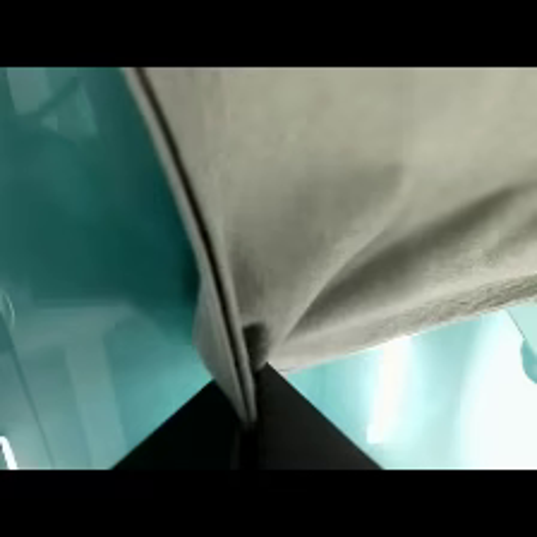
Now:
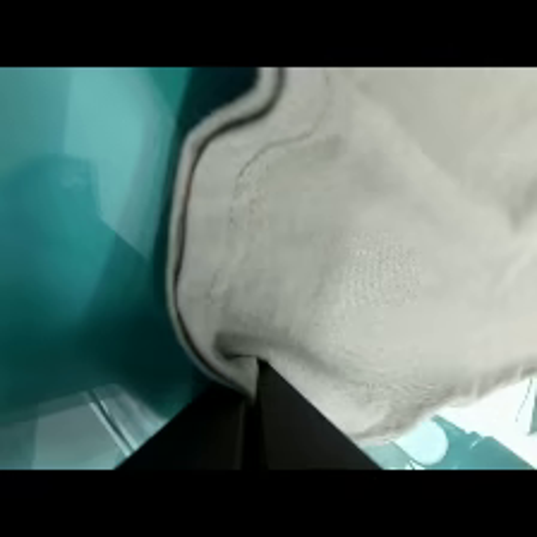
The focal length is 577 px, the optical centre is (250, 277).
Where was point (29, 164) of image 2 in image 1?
out of view
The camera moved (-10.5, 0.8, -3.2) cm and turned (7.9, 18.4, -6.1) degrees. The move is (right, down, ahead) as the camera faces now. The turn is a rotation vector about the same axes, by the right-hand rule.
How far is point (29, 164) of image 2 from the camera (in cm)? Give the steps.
Same point in image 1: out of view, so can't triangulate
Depth by eye: about 10.9 cm
